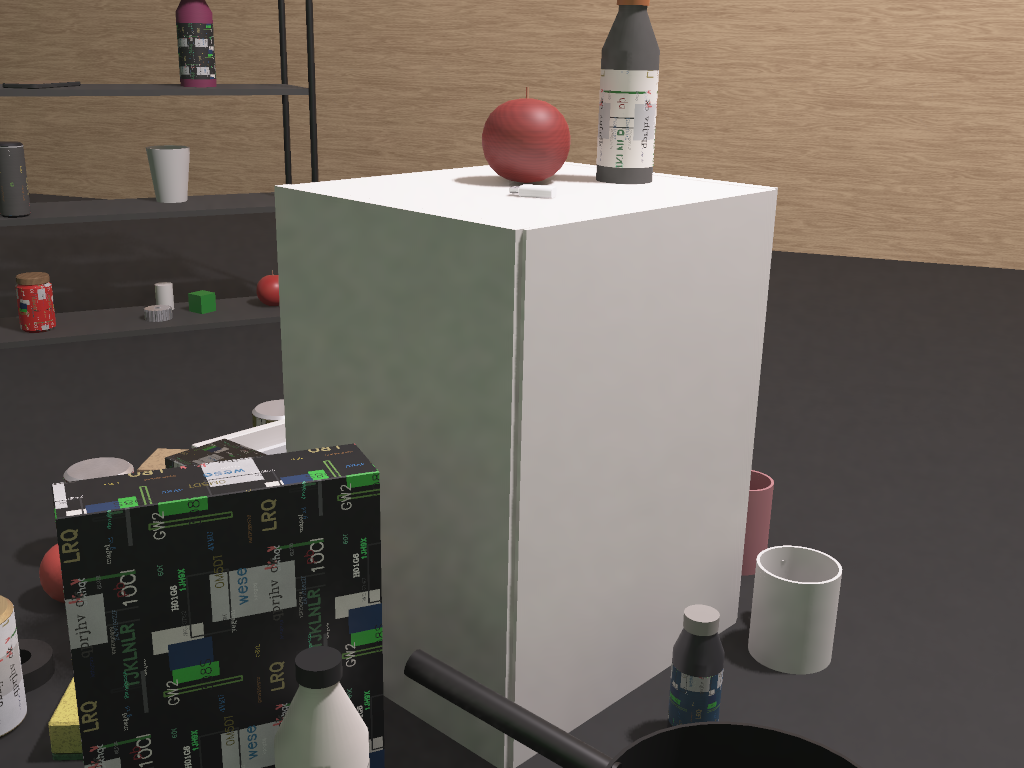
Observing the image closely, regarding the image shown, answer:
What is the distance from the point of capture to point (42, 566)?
1135 millimetres

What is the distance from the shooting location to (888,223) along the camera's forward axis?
3.045 m

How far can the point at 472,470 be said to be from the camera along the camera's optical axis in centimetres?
85.6

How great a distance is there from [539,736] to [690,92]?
2632mm

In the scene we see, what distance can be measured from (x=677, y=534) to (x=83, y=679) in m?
0.540

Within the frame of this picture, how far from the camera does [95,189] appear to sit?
12.580 feet

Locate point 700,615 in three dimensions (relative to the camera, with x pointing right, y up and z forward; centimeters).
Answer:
(15.9, -19.6, 92.3)

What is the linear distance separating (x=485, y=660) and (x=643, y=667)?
20.3 centimetres

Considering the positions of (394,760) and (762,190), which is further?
(762,190)

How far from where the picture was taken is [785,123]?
305.5 centimetres

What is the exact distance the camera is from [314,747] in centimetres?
69.8

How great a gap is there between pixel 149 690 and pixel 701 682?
17.78 inches

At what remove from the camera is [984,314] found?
2.474 m

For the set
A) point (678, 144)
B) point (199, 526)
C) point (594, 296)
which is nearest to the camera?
point (199, 526)

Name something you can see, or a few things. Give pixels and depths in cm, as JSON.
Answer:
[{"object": "mug", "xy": [794, 609], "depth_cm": 103.7}, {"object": "bottle", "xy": [696, 669], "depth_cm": 91.9}]

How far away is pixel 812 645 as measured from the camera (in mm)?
1048

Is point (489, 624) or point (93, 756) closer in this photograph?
point (93, 756)

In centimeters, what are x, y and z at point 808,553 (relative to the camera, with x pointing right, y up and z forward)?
(29.8, -17.0, 109.8)
